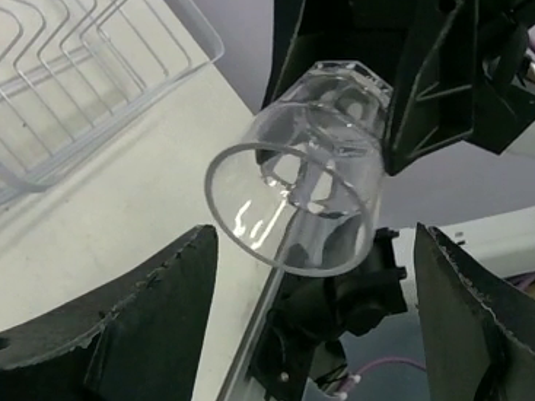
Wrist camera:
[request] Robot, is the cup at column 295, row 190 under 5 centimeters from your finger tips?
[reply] nope
